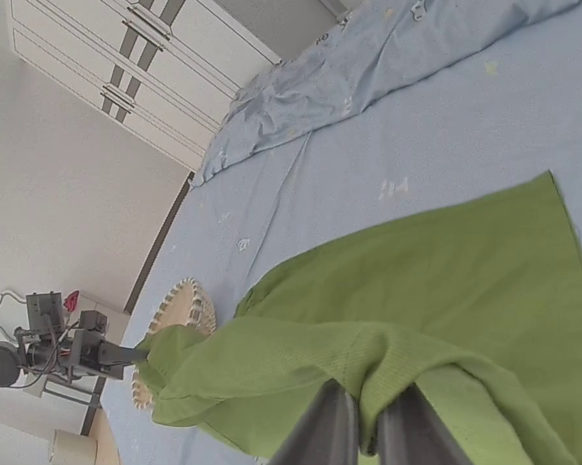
- Is it point <330, 166> or point <548, 285> that's closer to the camera?
= point <548, 285>
- Which is farther out, point <291, 19> or point <375, 249>?
= point <291, 19>
- Point <88, 135> is less than 600 cm from camera, true?
= yes
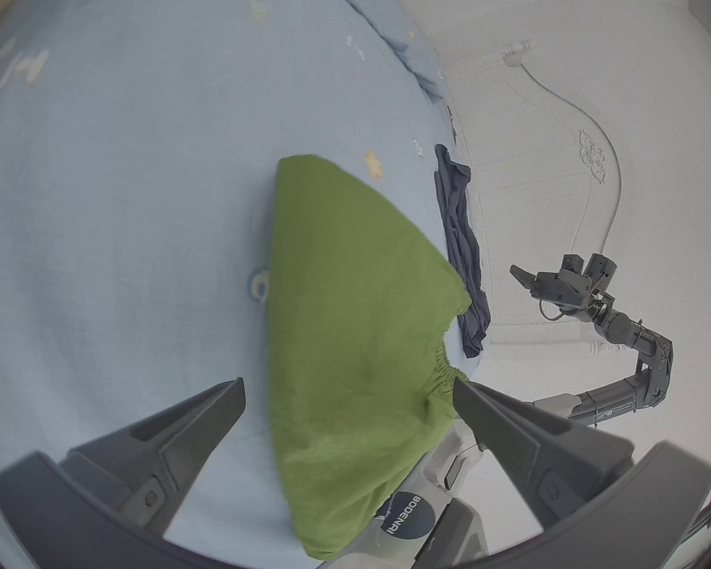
- Is it point <246, 457> or point <460, 437> that's closer to the camera?
= point <246, 457>
- Which is farther out, point <378, 185> or point <173, 297>?
= point <378, 185>
- Point <172, 379> is less than 20 cm from camera, true?
= yes
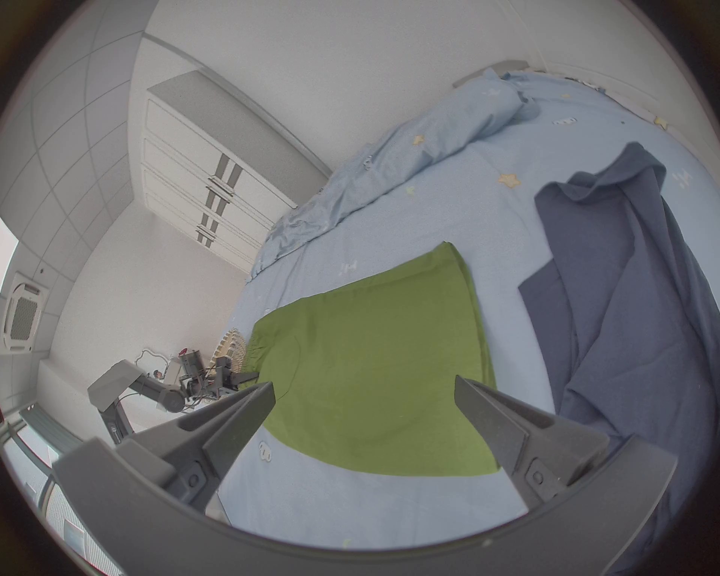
- Is it point <305, 134> or point <436, 318> that's closer to the camera?
= point <436, 318>
- Which is farther out, point <363, 357> or point <388, 429>?
= point <363, 357>
- Point <302, 413> is less than 43 cm from camera, true?
= yes
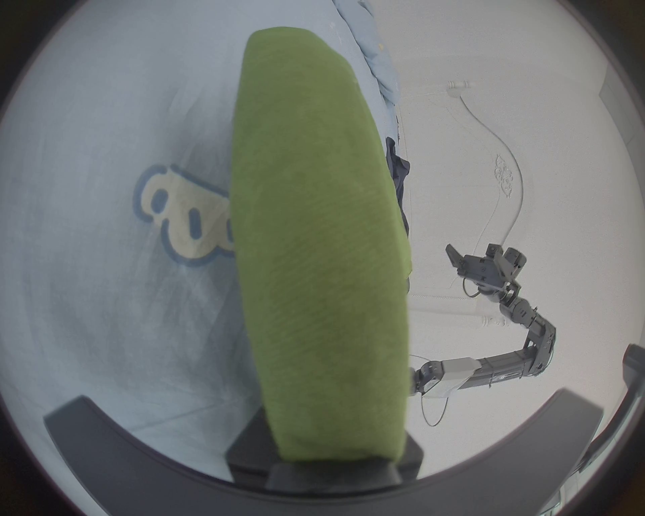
- Is it point <196, 358> or point <426, 162> that's closer to the camera?
= point <196, 358>
- Which is farther out, point <428, 312> or point <199, 361>?
= point <428, 312>
- Point <222, 360> is less than 3 cm from camera, true?
= no
